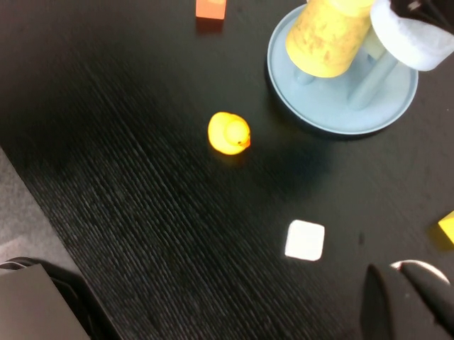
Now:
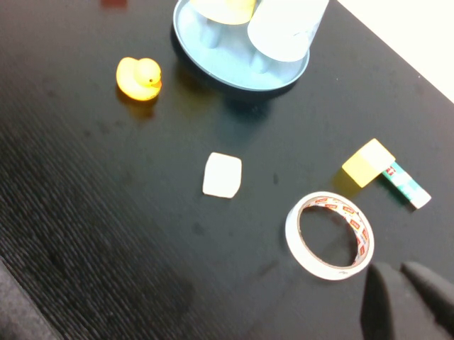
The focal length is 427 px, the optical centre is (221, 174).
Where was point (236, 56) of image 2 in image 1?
[332, 91]
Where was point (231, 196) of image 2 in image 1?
[314, 260]
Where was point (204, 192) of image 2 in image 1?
[287, 255]
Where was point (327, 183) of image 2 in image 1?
[419, 243]
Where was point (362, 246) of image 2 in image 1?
hidden
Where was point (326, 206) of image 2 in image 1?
hidden
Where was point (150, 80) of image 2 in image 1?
[239, 142]
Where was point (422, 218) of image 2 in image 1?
out of view
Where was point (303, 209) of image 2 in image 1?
hidden
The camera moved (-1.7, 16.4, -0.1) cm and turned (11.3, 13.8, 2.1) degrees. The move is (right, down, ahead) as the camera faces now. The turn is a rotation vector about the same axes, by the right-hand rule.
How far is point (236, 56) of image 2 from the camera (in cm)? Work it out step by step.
Match in image 1: (332, 91)
Lens distortion: small
Corrected for the turn = (332, 91) rotated by (-11.3, -13.8, -2.1) degrees = (224, 176)
Parallax in y = 176 - 56 = 120 px
Pixels from centre = 176 - 174 = 2 px
Depth = (focal length * move down - pixels from centre * move ahead) / parallax = (427 * 16.4 - 2 * (-0.1)) / 120 = (7002.8 - (-0.2)) / 120 = 7003 / 120 = 58.4 cm
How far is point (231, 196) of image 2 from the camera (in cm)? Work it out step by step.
Match in image 1: (314, 260)
Lens distortion: small
Corrected for the turn = (314, 260) rotated by (-11.3, -13.8, -2.1) degrees = (217, 348)
Parallax in y = 348 - 196 = 152 px
Pixels from centre = 348 - 174 = 174 px
Depth = (focal length * move down - pixels from centre * move ahead) / parallax = (427 * 16.4 - 174 * (-0.1)) / 152 = (7002.8 - (-17.4)) / 152 = 7020.2 / 152 = 46.2 cm
